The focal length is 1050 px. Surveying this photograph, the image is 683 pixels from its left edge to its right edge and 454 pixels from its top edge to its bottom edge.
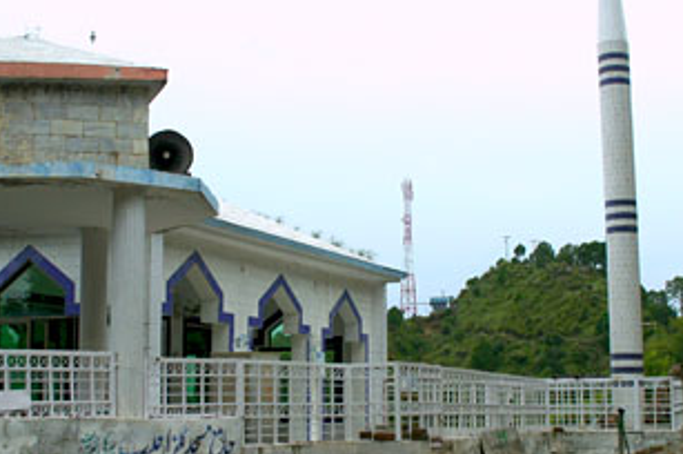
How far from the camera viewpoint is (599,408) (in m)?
21.6

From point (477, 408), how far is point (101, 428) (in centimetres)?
779

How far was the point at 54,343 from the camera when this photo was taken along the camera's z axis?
15.5m

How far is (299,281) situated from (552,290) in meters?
48.0

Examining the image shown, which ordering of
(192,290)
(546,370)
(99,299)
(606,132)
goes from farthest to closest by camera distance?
(546,370)
(606,132)
(192,290)
(99,299)

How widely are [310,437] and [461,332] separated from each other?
5283cm

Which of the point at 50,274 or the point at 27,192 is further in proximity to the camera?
the point at 50,274

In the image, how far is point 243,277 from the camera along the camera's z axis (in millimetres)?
17673

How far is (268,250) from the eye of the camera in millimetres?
17821

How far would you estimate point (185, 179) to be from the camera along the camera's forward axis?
11.2 meters

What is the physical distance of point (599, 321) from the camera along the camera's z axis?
58.7 metres

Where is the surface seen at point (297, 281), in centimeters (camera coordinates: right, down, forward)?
(-83, 101, 1934)

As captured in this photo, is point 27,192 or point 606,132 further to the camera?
point 606,132

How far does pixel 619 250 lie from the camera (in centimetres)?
2502

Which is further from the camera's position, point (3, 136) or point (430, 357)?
point (430, 357)

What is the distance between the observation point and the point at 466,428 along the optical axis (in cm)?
1585

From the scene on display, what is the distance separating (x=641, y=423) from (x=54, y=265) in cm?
1245

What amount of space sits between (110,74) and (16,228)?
11.7 ft

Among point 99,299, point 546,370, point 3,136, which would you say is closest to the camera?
point 3,136

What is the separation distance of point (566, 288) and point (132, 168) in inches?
2265

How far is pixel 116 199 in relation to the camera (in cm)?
1100

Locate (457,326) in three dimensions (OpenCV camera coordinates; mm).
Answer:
(7308, 6284, 66784)

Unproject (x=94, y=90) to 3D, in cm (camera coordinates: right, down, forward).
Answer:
(-260, -144, 1100)
